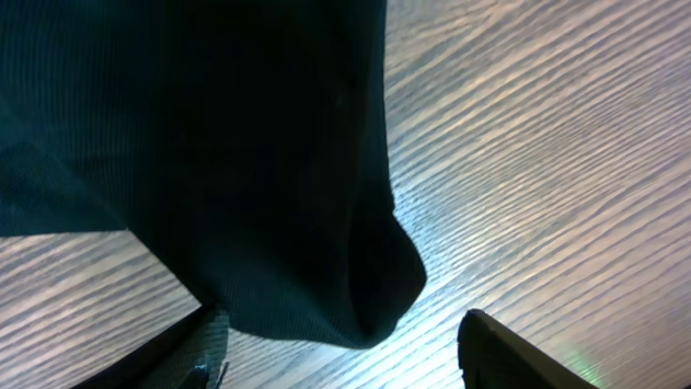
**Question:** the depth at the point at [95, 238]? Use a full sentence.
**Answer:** In camera coordinates, the point at [95, 238] has a depth of 11.0 centimeters.

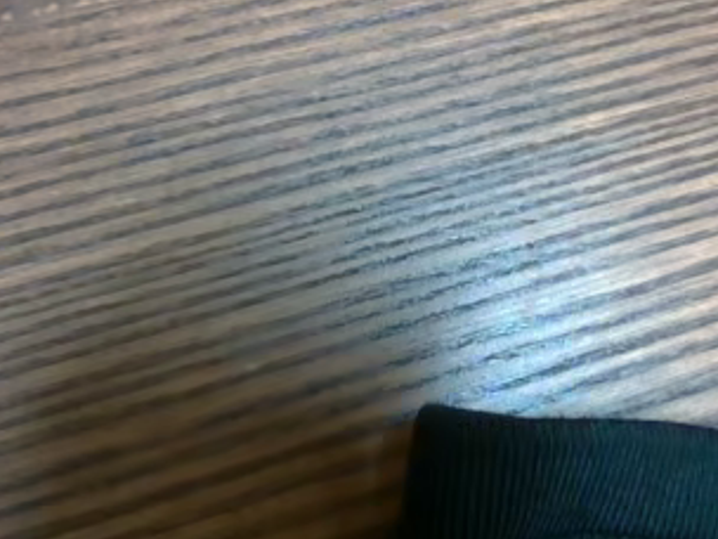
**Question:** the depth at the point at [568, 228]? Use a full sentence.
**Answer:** In camera coordinates, the point at [568, 228] has a depth of 10.6 centimeters.

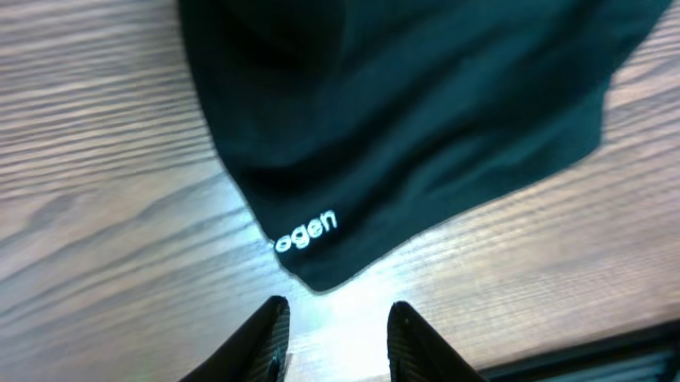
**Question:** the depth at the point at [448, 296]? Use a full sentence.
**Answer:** In camera coordinates, the point at [448, 296] has a depth of 20.5 centimeters.

